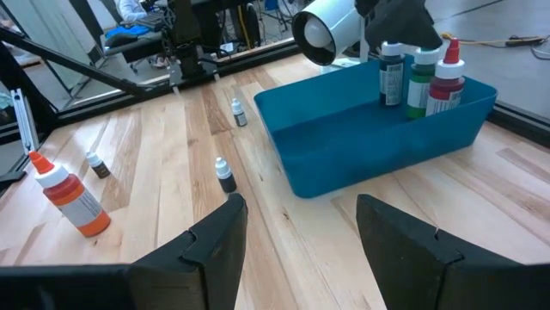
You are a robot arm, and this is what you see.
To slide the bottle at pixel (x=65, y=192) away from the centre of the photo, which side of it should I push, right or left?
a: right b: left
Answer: a
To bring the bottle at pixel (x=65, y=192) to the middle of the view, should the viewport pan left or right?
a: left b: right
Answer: a
